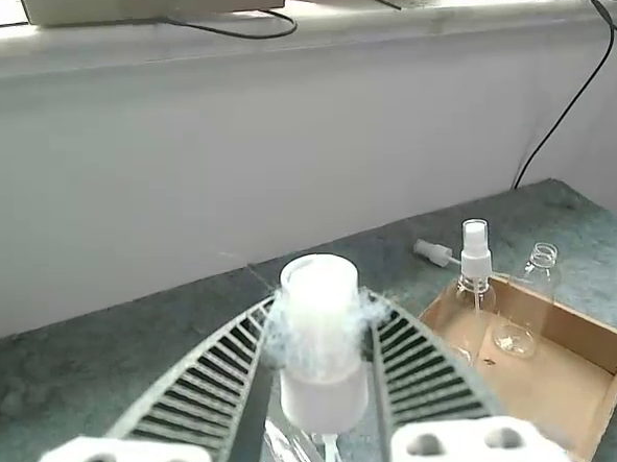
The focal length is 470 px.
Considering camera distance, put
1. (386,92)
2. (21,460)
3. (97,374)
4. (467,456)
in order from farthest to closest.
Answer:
(386,92) > (97,374) > (21,460) > (467,456)

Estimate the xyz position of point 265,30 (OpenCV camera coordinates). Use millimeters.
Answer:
(-34, -160, 378)

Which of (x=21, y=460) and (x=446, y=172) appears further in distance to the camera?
(x=446, y=172)

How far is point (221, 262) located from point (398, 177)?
0.788 feet

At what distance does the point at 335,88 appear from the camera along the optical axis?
481 millimetres

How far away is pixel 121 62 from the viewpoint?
0.35 metres

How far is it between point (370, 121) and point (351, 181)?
0.07 metres

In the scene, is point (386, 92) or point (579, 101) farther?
point (579, 101)

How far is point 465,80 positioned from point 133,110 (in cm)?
37.3

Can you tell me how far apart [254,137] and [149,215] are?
0.13 metres

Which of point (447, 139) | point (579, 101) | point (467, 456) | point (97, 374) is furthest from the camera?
point (579, 101)

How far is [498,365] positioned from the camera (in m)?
0.43

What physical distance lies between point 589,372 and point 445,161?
11.80 inches

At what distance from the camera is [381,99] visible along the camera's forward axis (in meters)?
0.52

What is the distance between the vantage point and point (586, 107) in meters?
0.69

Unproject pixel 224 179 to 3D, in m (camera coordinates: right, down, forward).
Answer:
(-0.085, -0.052, 0.479)

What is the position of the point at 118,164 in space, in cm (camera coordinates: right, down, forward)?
(-16.9, -5.9, 42.3)

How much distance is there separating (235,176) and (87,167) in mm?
136

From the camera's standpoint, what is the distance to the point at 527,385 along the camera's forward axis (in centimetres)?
41.0

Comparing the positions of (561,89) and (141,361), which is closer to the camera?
(141,361)

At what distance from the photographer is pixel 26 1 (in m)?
0.30

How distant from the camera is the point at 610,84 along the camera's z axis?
0.68 metres

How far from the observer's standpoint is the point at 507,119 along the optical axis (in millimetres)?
625
